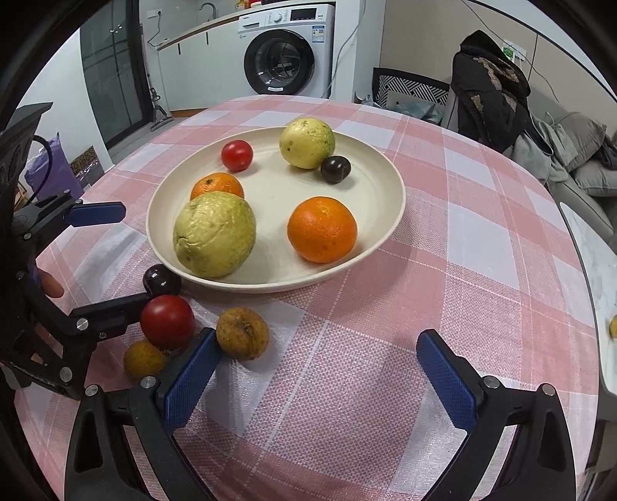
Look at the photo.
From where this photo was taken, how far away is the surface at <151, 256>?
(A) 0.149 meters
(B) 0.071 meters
(A)
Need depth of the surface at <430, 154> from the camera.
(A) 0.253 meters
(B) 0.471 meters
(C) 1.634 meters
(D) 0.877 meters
(A)
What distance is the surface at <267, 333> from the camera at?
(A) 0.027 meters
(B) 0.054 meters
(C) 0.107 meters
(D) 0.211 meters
(C)
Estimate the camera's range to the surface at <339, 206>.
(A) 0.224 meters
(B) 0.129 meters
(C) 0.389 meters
(B)
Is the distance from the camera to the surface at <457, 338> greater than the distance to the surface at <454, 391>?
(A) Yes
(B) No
(A)
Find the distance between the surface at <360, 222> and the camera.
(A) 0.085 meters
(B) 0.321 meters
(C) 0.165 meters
(C)
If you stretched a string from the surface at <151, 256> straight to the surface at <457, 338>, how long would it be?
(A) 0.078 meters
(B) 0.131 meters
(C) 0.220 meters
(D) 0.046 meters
(C)
